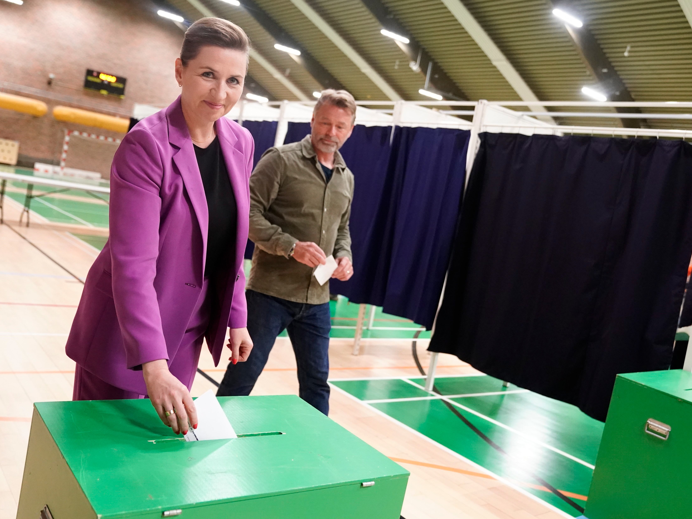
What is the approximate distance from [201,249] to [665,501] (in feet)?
7.61

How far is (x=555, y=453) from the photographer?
382 cm

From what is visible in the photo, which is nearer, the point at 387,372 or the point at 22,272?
the point at 387,372

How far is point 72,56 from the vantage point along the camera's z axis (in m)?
17.7

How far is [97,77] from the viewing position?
17930mm

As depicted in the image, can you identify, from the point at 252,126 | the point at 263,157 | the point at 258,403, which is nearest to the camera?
the point at 258,403

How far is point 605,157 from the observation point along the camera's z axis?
367 centimetres

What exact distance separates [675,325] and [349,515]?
9.08ft

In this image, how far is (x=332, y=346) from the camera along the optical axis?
566 cm

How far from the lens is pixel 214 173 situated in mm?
1400

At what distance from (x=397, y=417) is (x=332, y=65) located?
43.9 ft

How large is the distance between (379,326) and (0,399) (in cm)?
446

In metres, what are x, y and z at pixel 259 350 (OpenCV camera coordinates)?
(-0.34, 0.36, 2.43)

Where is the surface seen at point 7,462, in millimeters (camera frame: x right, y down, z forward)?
(-1400, 839, 2550)

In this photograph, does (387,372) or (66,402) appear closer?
(66,402)

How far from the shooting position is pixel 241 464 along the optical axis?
3.67 ft

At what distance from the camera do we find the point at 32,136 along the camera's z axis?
1772 centimetres

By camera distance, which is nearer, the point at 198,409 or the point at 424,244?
the point at 198,409

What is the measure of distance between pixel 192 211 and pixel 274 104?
6.35 meters

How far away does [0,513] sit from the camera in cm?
218

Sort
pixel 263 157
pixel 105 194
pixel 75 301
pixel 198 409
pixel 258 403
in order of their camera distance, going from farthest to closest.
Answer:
1. pixel 105 194
2. pixel 75 301
3. pixel 263 157
4. pixel 258 403
5. pixel 198 409

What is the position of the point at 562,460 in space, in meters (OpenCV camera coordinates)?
(1.32, 1.23, 3.70)

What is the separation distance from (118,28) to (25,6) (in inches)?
94.7
